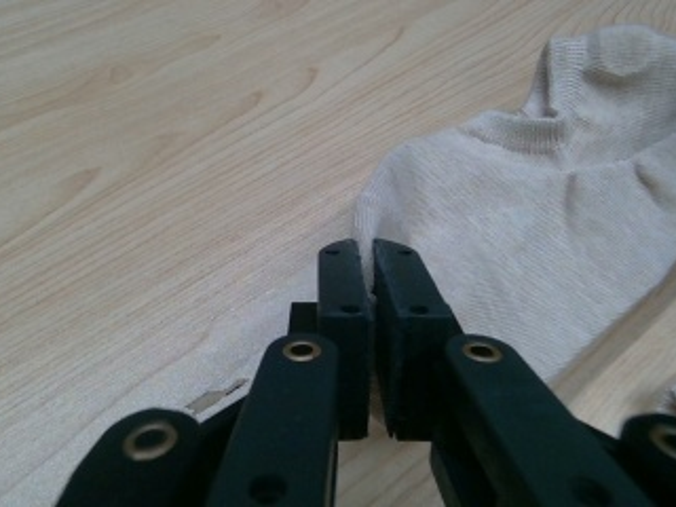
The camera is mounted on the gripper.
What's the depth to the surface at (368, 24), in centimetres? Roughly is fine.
26 centimetres
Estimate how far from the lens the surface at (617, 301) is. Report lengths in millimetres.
145 millimetres
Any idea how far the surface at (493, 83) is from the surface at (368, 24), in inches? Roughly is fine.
3 inches
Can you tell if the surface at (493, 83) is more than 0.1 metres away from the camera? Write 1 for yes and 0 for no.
1
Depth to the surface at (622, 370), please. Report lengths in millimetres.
149 millimetres
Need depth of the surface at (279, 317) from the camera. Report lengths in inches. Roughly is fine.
6 inches
